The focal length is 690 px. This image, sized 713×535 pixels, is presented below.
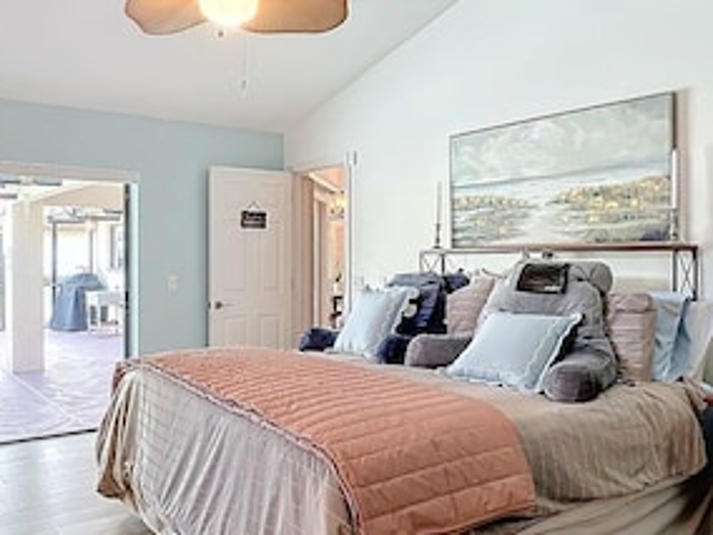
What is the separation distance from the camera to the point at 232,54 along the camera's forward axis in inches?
187

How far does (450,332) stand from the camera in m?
3.78

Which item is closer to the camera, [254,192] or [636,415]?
[636,415]

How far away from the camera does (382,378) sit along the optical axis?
2.92 metres

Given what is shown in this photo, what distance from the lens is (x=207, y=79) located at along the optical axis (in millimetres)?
5016

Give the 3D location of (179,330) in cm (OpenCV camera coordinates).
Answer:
(-149, 52, 570)

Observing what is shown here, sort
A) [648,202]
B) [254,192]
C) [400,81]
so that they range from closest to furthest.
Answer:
[648,202]
[400,81]
[254,192]

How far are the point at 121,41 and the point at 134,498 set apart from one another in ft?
9.05

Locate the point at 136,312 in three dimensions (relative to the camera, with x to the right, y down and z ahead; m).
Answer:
(-1.77, 0.36, 5.46)

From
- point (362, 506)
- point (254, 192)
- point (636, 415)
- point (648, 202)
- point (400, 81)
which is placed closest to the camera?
point (362, 506)

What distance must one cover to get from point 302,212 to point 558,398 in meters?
3.98

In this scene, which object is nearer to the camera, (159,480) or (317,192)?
(159,480)

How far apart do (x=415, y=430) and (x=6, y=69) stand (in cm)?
378

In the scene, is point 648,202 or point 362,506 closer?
point 362,506

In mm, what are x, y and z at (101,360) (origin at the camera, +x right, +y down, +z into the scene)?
(-2807, 1014, 7460)

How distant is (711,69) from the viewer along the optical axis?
3.29 metres

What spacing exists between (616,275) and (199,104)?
11.1 feet

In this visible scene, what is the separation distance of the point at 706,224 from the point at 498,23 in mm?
1781

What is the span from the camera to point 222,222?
5.82m

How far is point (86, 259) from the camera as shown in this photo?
7361mm

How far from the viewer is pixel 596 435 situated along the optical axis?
2.53m

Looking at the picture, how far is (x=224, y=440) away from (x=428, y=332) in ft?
5.57

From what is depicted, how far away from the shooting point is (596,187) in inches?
147
